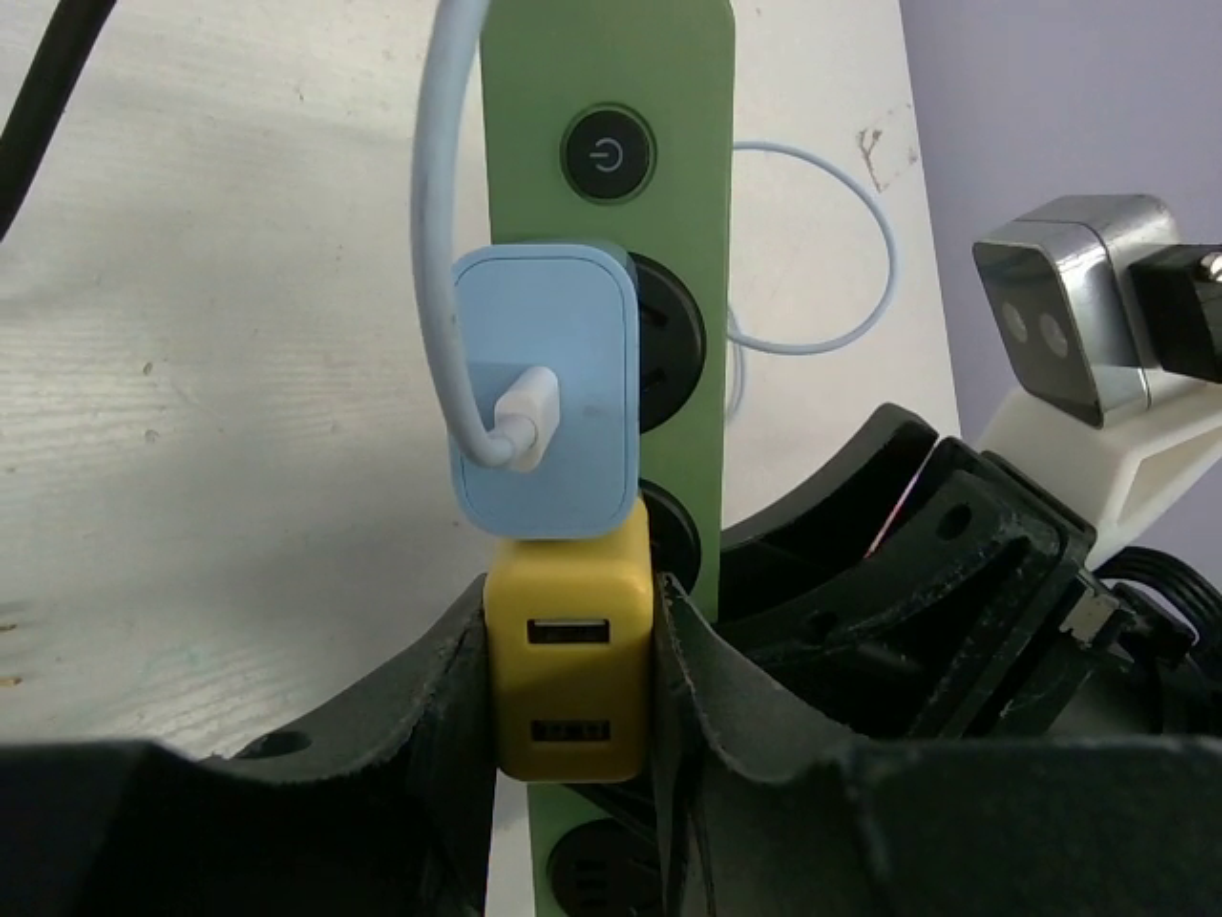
| camera range to the power button @ (608, 148) (centimetres) | 12 |
| sensor-to-yellow plug @ (566, 602) distance (centimetres) | 11 |
